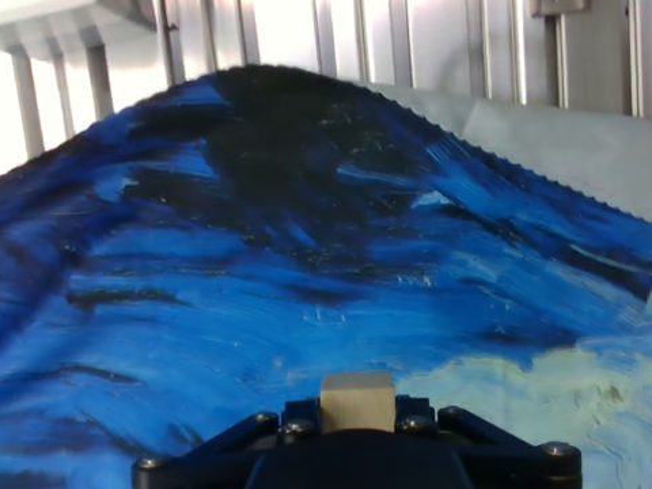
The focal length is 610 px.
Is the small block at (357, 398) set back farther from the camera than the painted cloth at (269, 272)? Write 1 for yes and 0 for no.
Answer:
0
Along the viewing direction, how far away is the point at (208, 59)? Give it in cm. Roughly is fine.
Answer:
About 33 cm.
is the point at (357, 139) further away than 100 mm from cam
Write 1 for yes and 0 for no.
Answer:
1
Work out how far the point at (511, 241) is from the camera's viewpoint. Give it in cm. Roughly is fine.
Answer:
About 33 cm.
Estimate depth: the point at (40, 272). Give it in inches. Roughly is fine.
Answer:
About 14 in.
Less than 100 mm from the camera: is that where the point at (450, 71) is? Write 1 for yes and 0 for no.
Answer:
0
